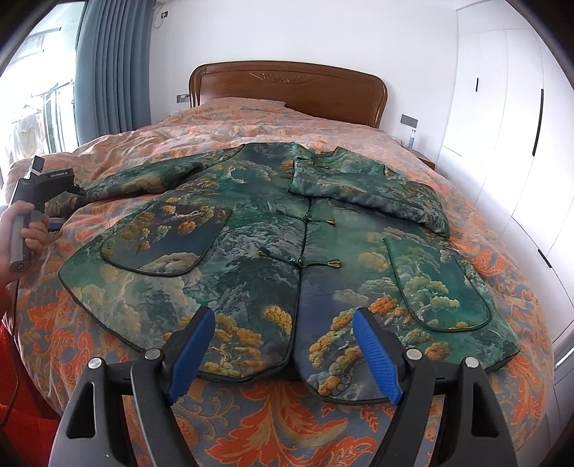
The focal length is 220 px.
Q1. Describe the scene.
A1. A large dark green garment with an orange-brown pattern is spread across a bed with an orange patterned cover. Behind it are a brown wooden headboard and a white wall. Black gripper fingers reach in from the bottom, and another gripper shows at the left edge.

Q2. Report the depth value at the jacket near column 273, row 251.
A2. About 234 millimeters

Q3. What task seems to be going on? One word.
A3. Folding

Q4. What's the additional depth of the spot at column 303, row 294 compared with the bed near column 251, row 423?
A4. About 68 millimeters

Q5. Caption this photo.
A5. A dark green patterned garment lies spread out on a bed in front of a robot gripper.

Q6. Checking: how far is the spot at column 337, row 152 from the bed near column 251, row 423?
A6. About 627 millimeters

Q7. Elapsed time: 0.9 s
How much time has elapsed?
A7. The elapsed time is 0.9 s.

